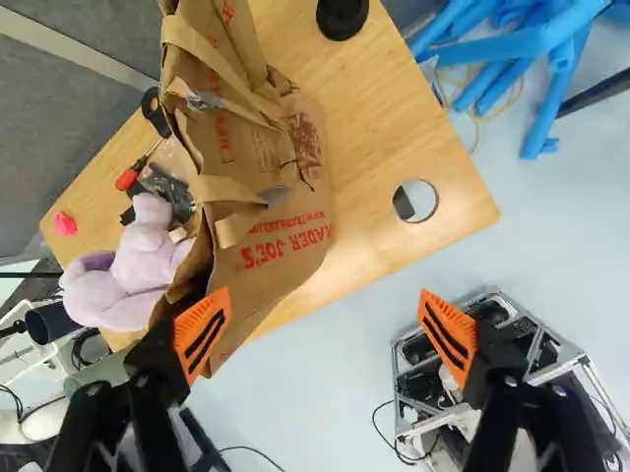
The estimated distance from the surface at 97,404 to the surface at 162,133 is 585mm.
The camera sees the surface at 342,90 at a depth of 430mm.
The straight-line distance between the surface at 342,90 and the surface at 453,404 is 917mm.
The front-to-back separation from the surface at 523,288 back to the surface at 321,405 is 369mm.
Looking at the surface at 453,404 and the surface at 525,229, the one further back is the surface at 525,229.
The camera sees the surface at 162,133 at a depth of 511mm.
The range from the camera to the surface at 97,404 is 94mm.
